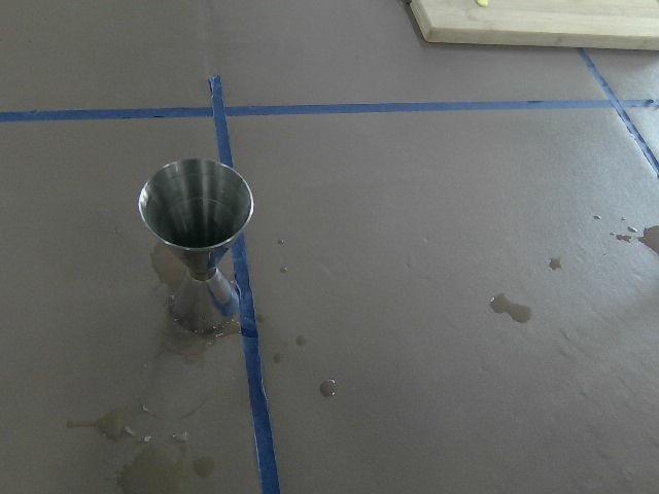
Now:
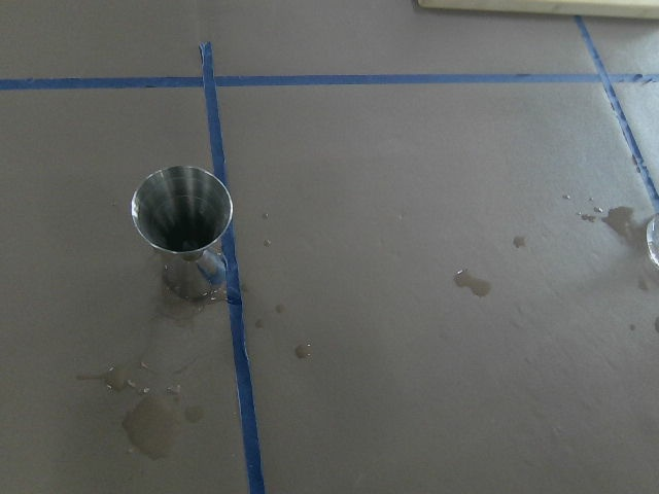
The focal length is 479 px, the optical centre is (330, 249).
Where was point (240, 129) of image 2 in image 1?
[251, 156]
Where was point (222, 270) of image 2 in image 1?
[236, 299]
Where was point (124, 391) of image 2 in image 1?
[122, 440]
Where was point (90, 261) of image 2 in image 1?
[87, 293]
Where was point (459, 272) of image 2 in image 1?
[495, 296]
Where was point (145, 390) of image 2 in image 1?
[146, 439]
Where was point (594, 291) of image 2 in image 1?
[643, 314]
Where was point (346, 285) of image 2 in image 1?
[372, 313]
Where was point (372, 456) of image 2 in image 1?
out of view
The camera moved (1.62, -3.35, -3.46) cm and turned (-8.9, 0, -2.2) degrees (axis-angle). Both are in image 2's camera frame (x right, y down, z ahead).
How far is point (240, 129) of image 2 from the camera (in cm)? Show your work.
Match in image 1: (251, 156)
Lens distortion: small
Without the rotation = (251, 156) rotated by (8.9, 0, 2.2) degrees = (253, 73)
Parallax in y = 73 - 129 = -56 px
Pixels from centre = 73 - 249 = -176 px
Depth = (focal length * move down - pixels from centre * move ahead) / parallax = (479 * (-3.35) - (-176) * (-3.46)) / (-56) = (-1604.65 - 608.96) / (-56) = -2213.61 / (-56) = 39.5 cm
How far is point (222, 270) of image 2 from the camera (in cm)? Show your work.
Match in image 1: (236, 299)
Lens distortion: small
Without the rotation = (236, 299) rotated by (8.9, 0, 2.2) degrees = (236, 221)
Parallax in y = 221 - 270 = -49 px
Pixels from centre = 221 - 249 = -28 px
Depth = (focal length * move down - pixels from centre * move ahead) / parallax = (479 * (-3.35) - (-28) * (-3.46)) / (-49) = (-1604.65 - 96.88) / (-49) = -1701.53 / (-49) = 34.7 cm
